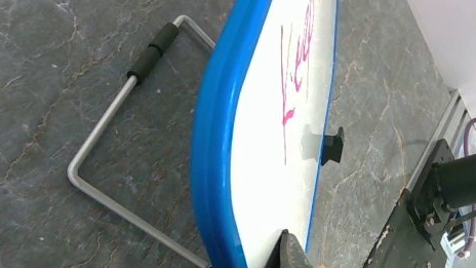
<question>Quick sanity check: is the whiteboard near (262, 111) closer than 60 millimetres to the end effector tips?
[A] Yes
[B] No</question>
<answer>[B] No</answer>
